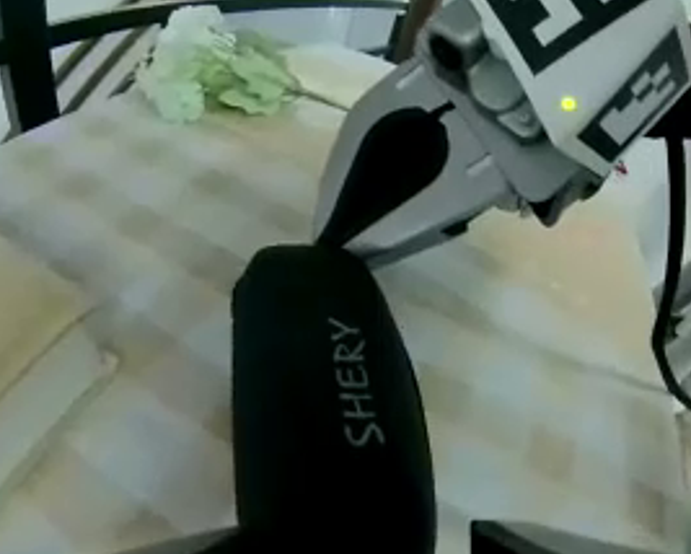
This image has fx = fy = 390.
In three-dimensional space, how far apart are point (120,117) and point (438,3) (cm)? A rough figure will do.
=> 163 cm
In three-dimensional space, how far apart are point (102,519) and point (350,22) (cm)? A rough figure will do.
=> 412 cm
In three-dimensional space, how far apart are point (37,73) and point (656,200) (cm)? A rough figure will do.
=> 228 cm
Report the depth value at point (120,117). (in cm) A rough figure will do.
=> 35 cm
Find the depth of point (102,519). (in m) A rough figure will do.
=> 0.12 m
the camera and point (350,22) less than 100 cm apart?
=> No
